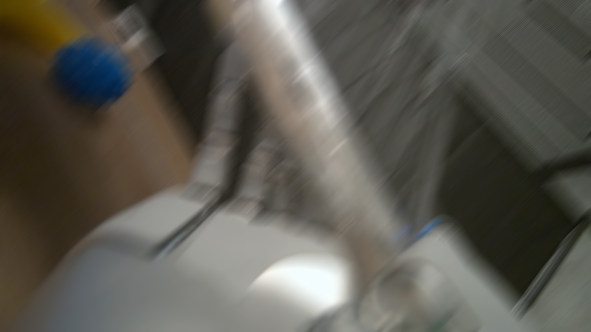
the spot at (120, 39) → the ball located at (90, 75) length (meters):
0.564
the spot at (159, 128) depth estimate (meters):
0.443
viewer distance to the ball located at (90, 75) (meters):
0.230
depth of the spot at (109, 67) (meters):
0.240
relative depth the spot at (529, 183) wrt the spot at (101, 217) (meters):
0.468
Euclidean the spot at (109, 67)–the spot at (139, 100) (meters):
0.229
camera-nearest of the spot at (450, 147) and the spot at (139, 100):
spot at (139, 100)
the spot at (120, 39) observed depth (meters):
0.618
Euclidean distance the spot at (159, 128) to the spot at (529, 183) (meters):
1.055
